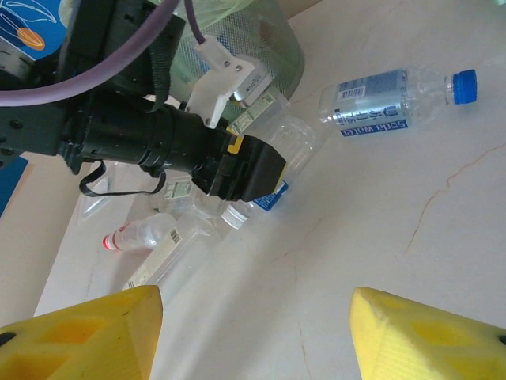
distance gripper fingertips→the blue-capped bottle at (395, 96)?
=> approximately 30.7 centimetres
